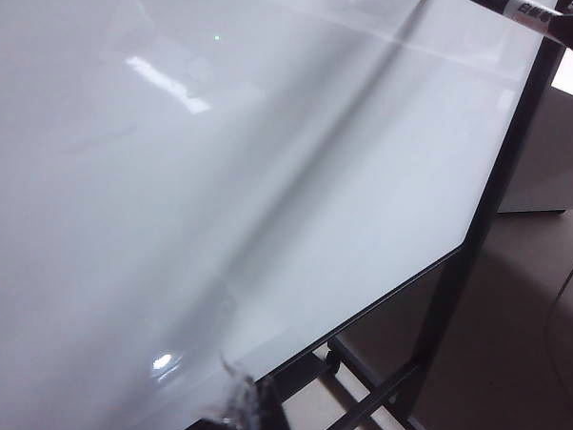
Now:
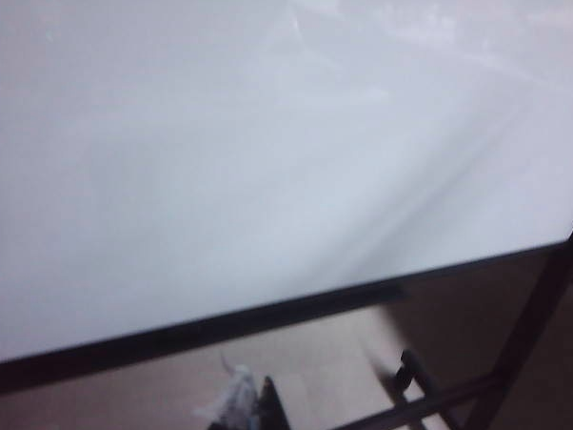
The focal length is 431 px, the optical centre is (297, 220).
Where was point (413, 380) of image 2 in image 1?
[342, 364]
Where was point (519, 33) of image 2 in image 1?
[388, 101]
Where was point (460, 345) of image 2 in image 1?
[378, 315]
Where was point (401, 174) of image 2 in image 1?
[294, 267]
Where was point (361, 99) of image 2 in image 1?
[230, 224]
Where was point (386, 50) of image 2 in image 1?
[247, 168]
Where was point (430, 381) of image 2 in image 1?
[359, 361]
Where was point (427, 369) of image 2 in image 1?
[354, 348]
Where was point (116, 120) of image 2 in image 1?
out of view
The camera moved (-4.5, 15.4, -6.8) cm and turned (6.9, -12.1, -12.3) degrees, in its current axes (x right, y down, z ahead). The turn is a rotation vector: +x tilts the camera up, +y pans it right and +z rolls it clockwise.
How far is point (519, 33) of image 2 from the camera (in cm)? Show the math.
Match in image 1: (388, 101)
Lens distortion: small
Corrected for the turn = (388, 101) rotated by (-6.9, 12.1, 12.3) degrees = (505, 181)
Shift in y = 181 − 33 = 148 px
Pixels from centre = 181 − 220 = -39 px
Depth = (focal length × move down − pixels from centre × move ahead) ÷ shift = (431 × 15.4 − (-39) × (-6.8)) ÷ 148 = (6637.4 − 265.2) ÷ 148 = 6372.2 ÷ 148 = 43.1 cm
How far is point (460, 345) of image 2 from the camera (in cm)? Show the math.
Match in image 1: (378, 315)
Lens distortion: small
Corrected for the turn = (378, 315) rotated by (-6.9, 12.1, 12.3) degrees = (451, 406)
Shift in y = 406 − 345 = 61 px
Pixels from centre = 406 − 220 = 186 px
Depth = (focal length × move down − pixels from centre × move ahead) ÷ shift = (431 × 15.4 − 186 × (-6.8)) ÷ 61 = (6637.4 − (-1264.8)) ÷ 61 = 7902.2 ÷ 61 = 129.5 cm
